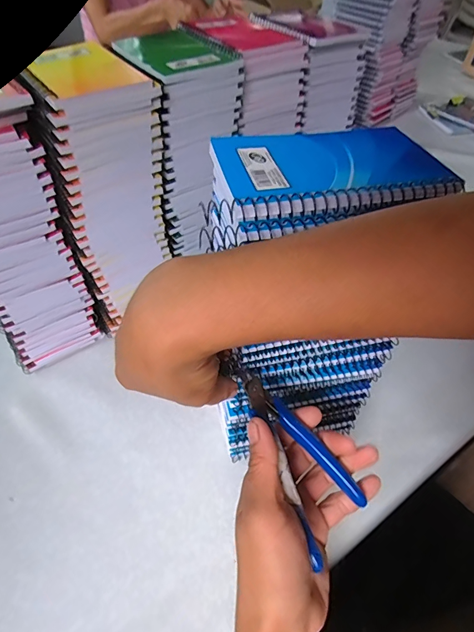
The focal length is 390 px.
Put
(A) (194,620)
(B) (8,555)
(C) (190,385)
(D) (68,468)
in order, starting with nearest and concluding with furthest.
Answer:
(C) (190,385) → (A) (194,620) → (B) (8,555) → (D) (68,468)

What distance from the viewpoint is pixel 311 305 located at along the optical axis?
0.525ft

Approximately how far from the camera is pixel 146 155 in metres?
0.359

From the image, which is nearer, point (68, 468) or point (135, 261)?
point (68, 468)

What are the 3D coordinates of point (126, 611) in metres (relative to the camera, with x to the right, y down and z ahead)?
(-0.088, 0.236, 0.310)

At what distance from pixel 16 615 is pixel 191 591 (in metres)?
0.140

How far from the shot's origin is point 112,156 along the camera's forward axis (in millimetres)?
342

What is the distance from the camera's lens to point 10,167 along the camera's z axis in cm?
31.7

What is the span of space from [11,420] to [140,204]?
0.887 ft

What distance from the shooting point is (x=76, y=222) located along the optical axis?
366mm

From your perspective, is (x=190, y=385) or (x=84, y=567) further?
(x=84, y=567)

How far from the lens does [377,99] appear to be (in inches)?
34.35

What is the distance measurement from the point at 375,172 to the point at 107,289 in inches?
12.57

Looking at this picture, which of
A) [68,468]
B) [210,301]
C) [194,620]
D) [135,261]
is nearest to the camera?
[210,301]

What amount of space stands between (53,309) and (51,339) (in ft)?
0.146

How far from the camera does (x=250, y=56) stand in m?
0.380

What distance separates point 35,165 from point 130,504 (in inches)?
12.30

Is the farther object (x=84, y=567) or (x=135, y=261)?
(x=135, y=261)

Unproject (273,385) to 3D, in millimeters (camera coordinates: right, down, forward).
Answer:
(30, 56, 313)

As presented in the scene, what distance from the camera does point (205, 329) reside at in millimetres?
162

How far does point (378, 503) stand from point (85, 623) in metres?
0.272

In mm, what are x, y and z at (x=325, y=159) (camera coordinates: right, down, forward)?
(53, -94, 232)

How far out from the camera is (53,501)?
36.5cm
